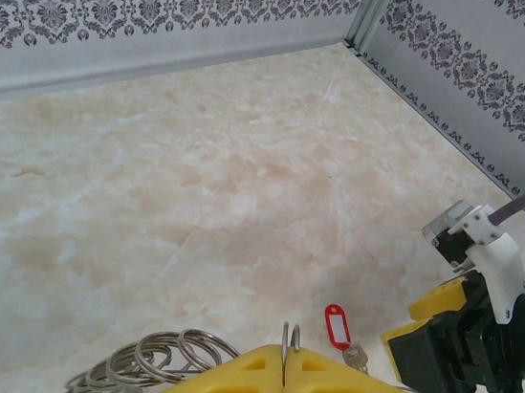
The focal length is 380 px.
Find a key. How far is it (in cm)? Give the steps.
Location: (356, 357)
Edges: (343, 359), (367, 359)
Size in the image = 367 - 343 = 24 px
Actual size ≈ 2.5 cm
Depth = focal length × actual size / size in the image = 380 × 2.5 / 24 = 39.6 cm
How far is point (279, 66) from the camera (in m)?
0.63
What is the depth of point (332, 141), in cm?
55.5
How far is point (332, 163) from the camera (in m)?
0.53
